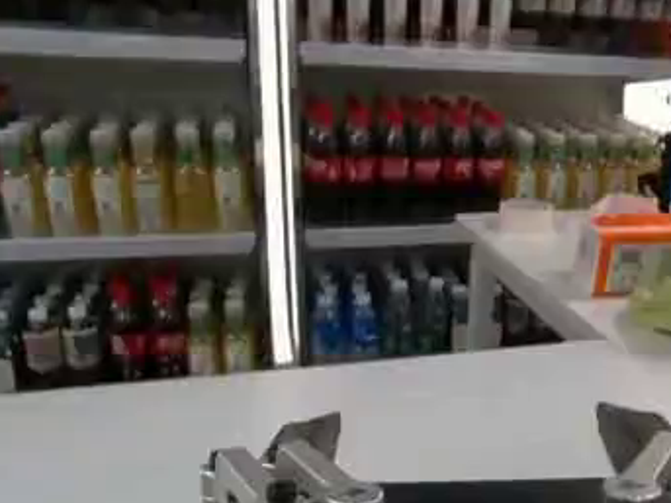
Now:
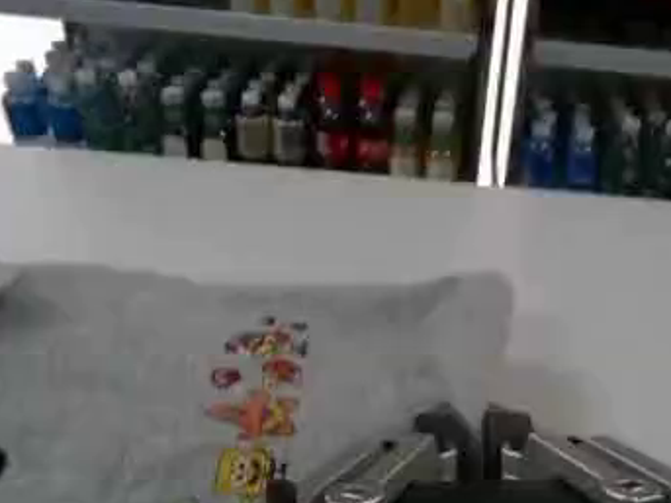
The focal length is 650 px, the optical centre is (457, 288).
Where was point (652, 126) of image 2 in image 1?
[420, 283]
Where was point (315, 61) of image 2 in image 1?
[104, 272]
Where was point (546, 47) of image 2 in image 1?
[315, 234]
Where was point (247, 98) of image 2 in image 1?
[34, 315]
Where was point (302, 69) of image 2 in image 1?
[90, 280]
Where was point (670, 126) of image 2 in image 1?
[432, 281]
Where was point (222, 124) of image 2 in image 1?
[7, 342]
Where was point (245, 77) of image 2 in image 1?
[30, 295]
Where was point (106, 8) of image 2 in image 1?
out of view
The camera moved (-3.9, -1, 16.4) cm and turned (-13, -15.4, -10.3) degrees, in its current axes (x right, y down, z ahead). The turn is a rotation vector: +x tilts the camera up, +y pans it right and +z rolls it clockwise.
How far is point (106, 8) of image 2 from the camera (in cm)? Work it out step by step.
Same point in image 1: out of view, so can't triangulate
Depth by eye: about 108.1 cm
